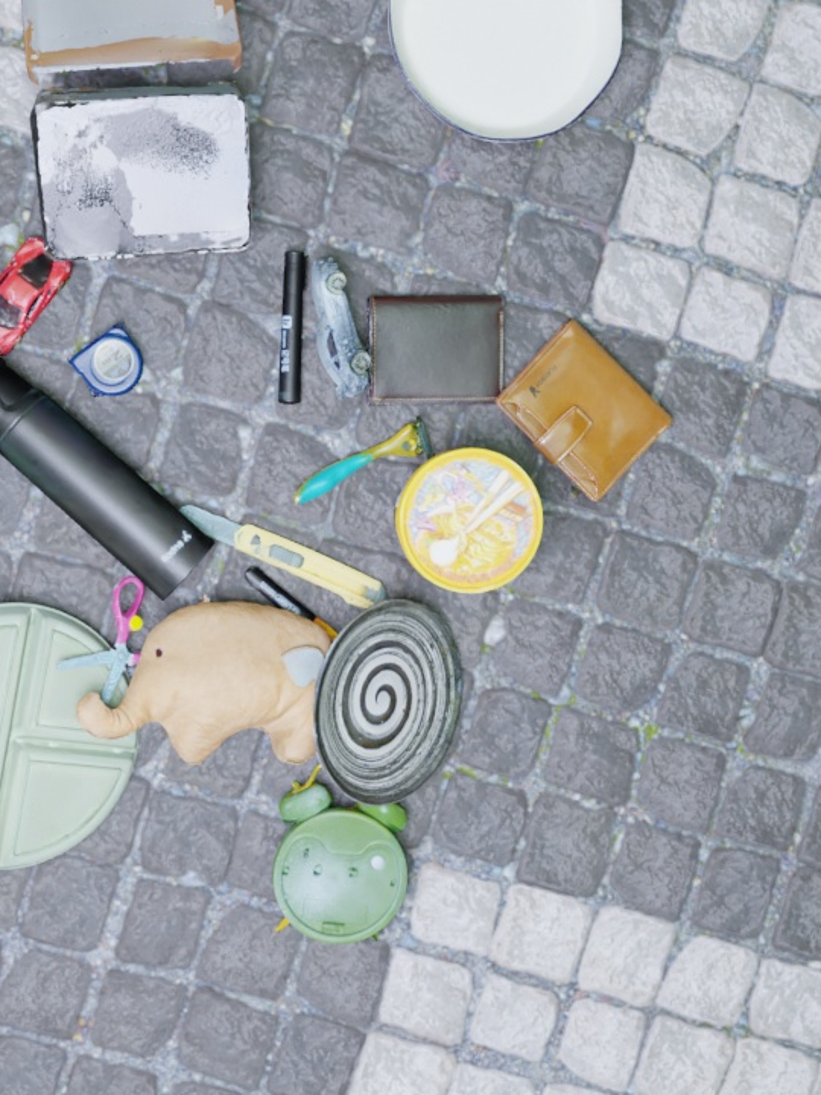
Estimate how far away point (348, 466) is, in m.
1.207
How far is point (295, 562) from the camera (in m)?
1.219
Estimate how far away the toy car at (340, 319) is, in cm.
120.0
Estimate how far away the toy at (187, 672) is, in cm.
118.4
